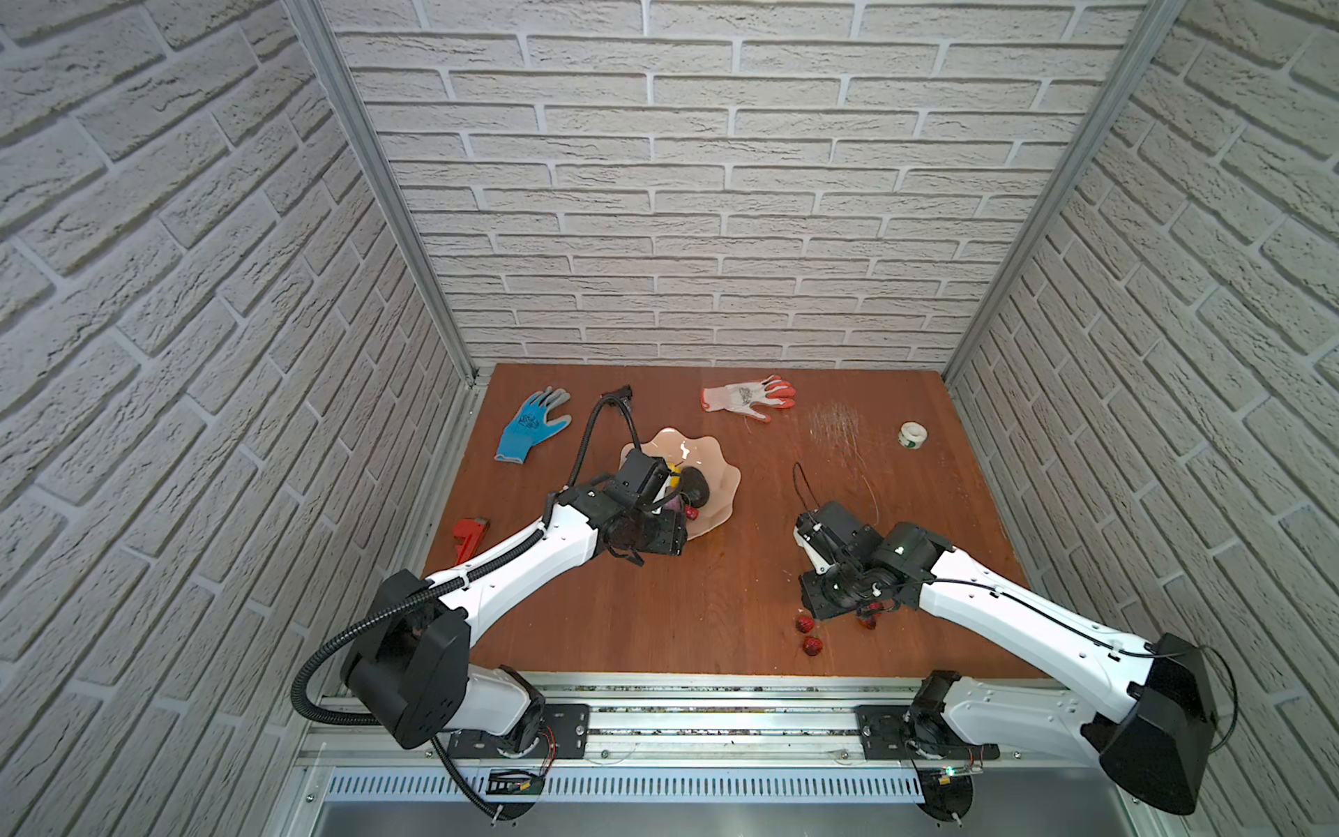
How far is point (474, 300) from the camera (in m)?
1.125
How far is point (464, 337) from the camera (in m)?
1.192
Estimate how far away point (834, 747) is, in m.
0.752
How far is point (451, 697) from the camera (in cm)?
44.9
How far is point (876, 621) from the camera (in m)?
0.862
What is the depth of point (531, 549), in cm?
51.5
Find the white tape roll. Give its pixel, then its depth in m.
(913, 435), 1.101 m
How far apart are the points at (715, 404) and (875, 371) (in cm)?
44.1
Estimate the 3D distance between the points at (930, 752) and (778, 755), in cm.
21.6
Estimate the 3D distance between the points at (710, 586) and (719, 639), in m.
0.095
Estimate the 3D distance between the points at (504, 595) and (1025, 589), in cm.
50.8
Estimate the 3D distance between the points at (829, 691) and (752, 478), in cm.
40.8
